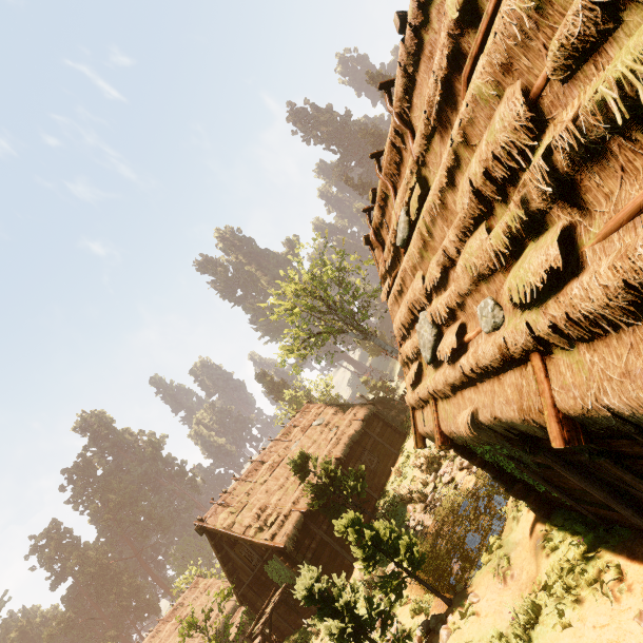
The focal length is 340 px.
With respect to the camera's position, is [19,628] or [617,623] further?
[19,628]

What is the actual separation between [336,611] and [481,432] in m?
6.73

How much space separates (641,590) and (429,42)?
29.3 feet

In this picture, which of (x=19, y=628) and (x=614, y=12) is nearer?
(x=614, y=12)

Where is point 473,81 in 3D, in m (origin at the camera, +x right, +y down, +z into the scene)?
(1.70, -2.68, 3.76)

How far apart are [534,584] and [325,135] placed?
81938 millimetres

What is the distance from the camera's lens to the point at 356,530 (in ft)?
32.5

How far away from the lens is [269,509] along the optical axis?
1868cm

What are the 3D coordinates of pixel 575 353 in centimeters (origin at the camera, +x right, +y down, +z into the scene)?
(235, 30, 313)

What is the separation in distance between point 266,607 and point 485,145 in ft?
69.9

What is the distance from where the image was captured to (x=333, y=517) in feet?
56.3

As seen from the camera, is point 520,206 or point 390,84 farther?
point 390,84

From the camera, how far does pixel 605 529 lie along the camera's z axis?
6.52 m

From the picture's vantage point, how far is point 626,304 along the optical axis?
2.44m

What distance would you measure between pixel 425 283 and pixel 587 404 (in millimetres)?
3911

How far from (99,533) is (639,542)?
8372 centimetres

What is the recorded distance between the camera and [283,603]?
18.7 m

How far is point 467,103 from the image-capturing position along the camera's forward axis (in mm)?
4215

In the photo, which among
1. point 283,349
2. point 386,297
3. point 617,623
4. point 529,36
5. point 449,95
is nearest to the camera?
point 529,36

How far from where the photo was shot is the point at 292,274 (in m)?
33.2

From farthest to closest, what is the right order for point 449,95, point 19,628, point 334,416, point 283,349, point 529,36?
point 19,628, point 283,349, point 334,416, point 449,95, point 529,36

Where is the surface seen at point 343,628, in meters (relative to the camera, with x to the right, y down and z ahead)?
(0.51, 7.25, 7.99)

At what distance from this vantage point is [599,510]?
20.2ft
